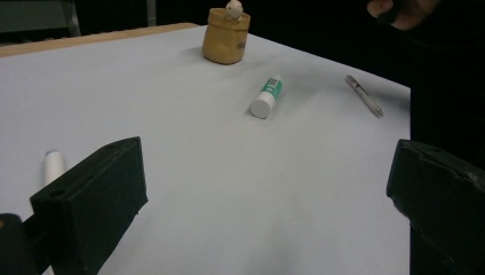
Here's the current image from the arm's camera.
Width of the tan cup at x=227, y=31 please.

It's about 2.7 in across.

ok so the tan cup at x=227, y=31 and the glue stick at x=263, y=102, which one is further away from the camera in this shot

The more distant is the tan cup.

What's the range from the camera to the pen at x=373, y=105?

Close to 15.7 in.

